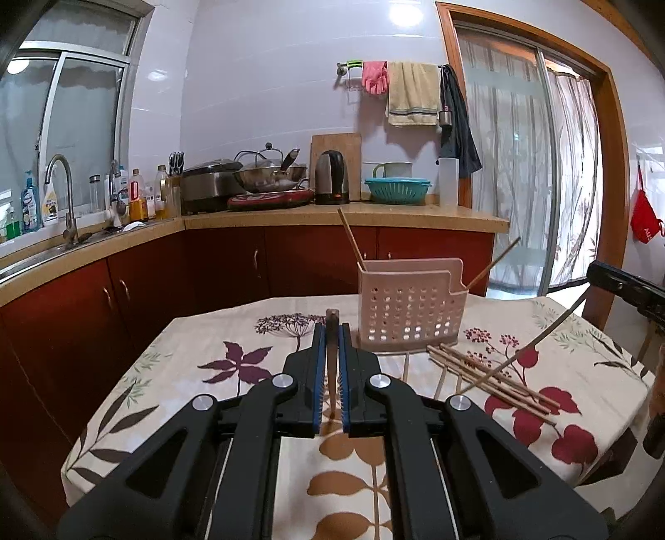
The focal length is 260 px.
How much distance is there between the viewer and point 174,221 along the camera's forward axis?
0.799 m

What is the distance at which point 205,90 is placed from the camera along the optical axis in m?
1.196

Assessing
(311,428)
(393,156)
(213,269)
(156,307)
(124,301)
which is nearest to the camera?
(311,428)

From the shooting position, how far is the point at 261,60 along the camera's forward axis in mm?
1086

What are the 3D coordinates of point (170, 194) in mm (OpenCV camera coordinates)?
(-724, -329, 948)

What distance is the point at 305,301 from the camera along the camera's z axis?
63.3cm

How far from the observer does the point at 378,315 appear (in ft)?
1.232

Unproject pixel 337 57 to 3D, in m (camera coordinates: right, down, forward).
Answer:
(0.026, -1.117, 1.020)

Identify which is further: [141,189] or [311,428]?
[141,189]

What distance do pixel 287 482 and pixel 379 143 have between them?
1294 mm

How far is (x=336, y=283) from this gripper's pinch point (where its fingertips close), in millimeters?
674

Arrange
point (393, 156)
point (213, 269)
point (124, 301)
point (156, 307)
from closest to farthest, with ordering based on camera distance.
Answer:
point (124, 301) < point (156, 307) < point (213, 269) < point (393, 156)

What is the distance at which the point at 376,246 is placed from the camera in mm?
745

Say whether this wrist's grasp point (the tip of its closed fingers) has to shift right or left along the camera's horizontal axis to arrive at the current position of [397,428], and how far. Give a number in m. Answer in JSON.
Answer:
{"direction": "right", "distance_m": 0.017}

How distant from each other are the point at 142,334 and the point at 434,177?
1.389 meters

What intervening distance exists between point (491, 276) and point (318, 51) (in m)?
1.678

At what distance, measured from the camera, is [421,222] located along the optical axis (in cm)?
67.8

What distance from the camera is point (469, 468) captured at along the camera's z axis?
0.039 m

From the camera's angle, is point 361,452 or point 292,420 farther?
point 361,452

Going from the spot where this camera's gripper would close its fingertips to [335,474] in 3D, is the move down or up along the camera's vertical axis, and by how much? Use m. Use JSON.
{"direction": "down", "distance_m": 0.174}

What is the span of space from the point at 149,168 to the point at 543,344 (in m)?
1.824

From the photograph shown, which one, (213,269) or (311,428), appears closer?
(311,428)

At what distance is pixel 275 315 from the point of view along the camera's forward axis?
1.793ft

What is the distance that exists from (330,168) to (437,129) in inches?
24.02

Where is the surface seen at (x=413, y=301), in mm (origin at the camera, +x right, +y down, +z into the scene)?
(121, 50, 366)

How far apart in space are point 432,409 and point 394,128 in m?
1.299

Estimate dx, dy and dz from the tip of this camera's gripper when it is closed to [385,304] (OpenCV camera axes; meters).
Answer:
(0.079, 0.019, 0.239)
